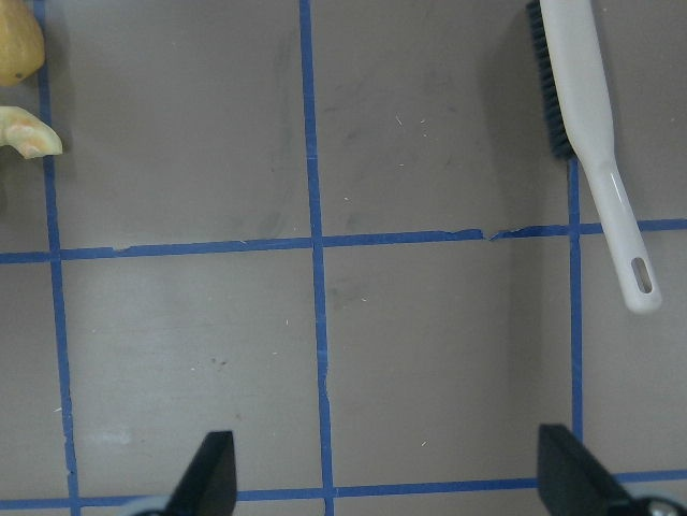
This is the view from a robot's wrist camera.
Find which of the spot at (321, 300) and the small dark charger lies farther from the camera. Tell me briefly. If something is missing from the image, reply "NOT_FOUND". NOT_FOUND
